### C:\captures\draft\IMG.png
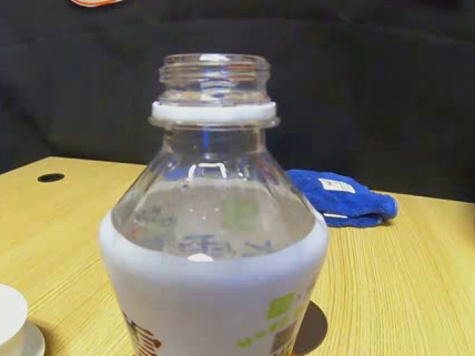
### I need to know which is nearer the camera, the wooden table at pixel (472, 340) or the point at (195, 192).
the point at (195, 192)

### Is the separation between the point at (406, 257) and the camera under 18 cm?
no

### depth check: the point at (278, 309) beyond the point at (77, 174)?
no

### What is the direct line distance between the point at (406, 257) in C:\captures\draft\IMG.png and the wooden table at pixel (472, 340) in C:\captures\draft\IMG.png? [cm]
around 16.8 cm

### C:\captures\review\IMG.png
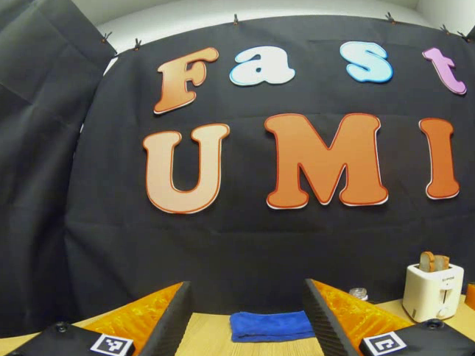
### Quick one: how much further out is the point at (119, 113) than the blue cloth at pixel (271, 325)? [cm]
around 32.7 cm

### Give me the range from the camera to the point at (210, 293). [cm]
around 66.5 cm

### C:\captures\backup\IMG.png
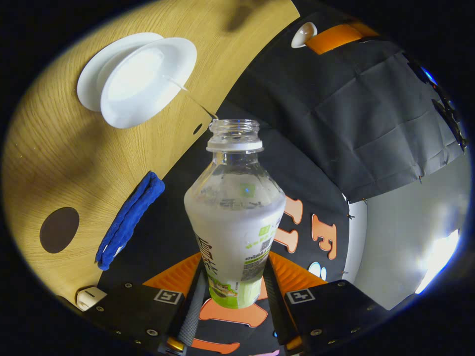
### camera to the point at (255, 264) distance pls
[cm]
around 9.2 cm

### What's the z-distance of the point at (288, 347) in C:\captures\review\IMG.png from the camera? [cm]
around 40.5 cm

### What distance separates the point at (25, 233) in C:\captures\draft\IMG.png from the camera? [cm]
around 43.5 cm

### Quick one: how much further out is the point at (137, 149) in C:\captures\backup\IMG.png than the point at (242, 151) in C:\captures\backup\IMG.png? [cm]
around 19.6 cm

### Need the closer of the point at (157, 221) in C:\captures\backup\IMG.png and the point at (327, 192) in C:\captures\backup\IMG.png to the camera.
the point at (157, 221) in C:\captures\backup\IMG.png

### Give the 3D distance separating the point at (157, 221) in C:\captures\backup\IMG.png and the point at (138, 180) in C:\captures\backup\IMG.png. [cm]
around 24.4 cm

